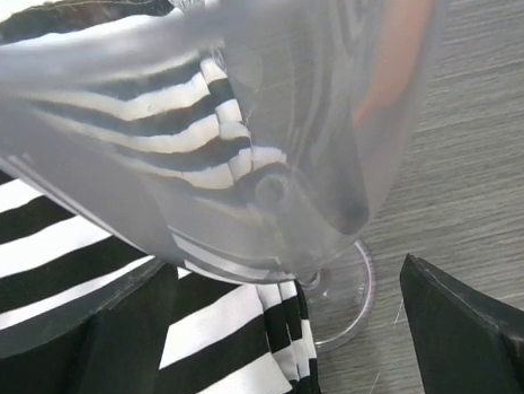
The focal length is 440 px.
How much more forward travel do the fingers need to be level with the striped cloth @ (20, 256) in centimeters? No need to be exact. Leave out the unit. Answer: 5
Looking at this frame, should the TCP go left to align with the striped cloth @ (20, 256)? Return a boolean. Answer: true
